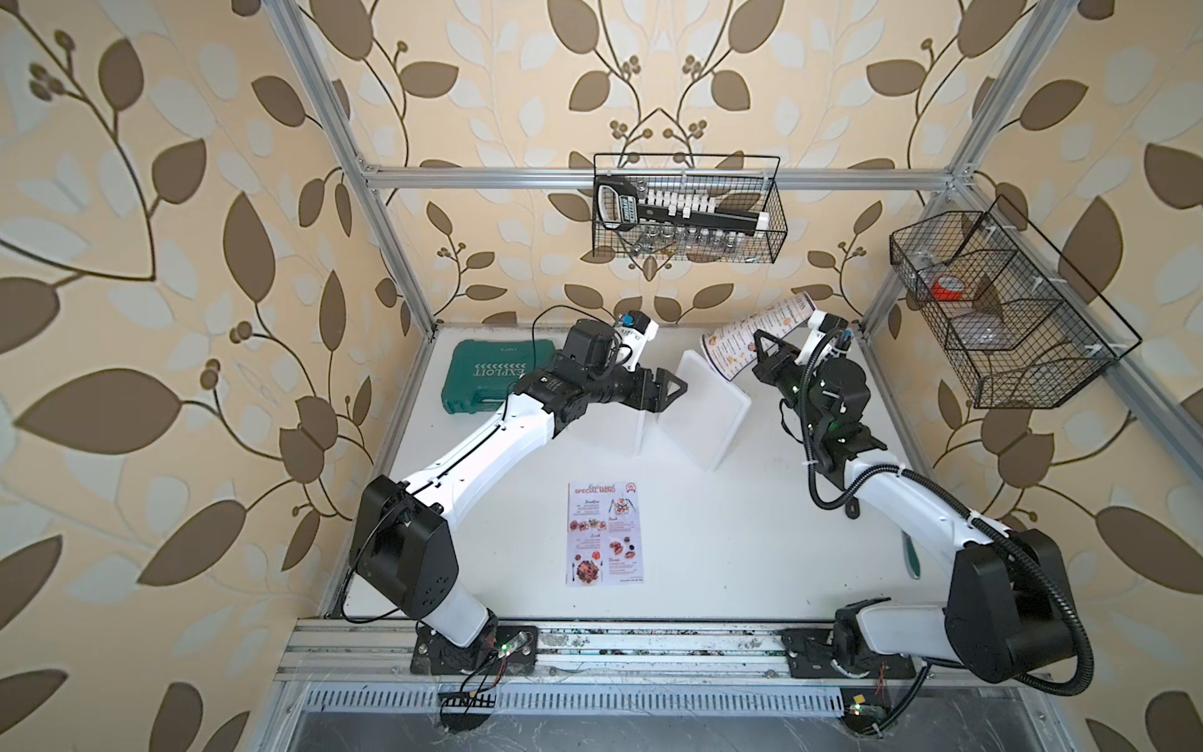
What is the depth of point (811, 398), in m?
0.655
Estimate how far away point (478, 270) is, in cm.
112.3
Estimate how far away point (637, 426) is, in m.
0.913
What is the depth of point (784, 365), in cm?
71.3
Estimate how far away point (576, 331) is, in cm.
61.0
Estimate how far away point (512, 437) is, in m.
0.524
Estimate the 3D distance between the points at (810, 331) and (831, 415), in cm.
14.3
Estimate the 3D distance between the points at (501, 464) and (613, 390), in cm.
21.9
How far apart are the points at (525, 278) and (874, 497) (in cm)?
88.2
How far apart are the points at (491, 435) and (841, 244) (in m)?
0.932
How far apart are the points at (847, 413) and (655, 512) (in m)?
0.445
